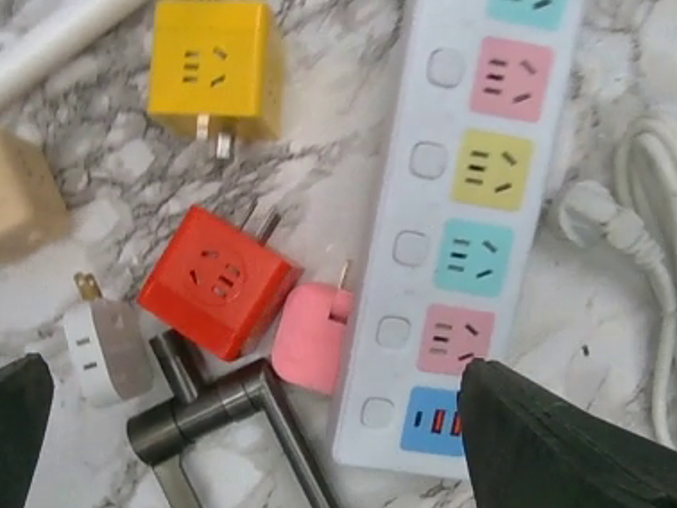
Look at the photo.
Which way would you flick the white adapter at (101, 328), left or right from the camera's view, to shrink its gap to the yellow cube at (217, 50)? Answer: Right.
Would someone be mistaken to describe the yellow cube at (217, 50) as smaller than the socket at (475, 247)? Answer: Yes.
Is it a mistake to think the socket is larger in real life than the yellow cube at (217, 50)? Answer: Yes.
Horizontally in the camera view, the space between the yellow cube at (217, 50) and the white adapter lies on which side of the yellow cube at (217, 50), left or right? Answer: Left.
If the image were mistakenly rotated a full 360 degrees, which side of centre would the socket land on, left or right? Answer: Right.
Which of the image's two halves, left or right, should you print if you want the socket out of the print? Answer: Left.
